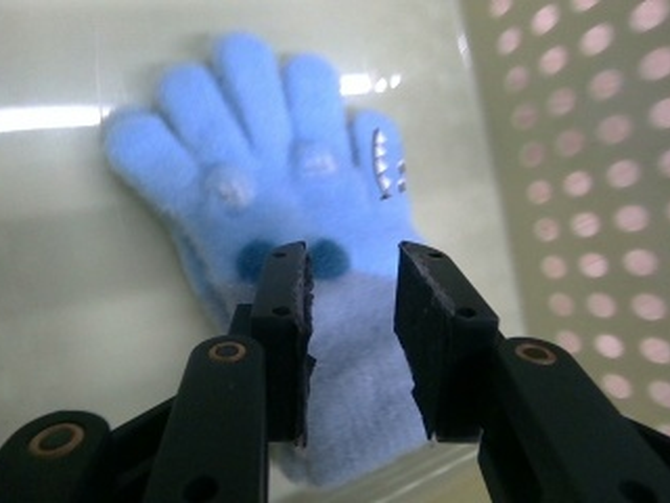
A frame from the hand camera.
the glove seen at <289, 210> camera distance: 12.9 cm
the point at <648, 275> distance from viewpoint: 15.3 cm
depth at the point at <241, 319>: 8.1 cm
closest between the point at <279, 390> and the point at <258, 436>: The point at <258, 436>
distance the point at <648, 275> to the glove seen at <289, 210>: 11.9 cm
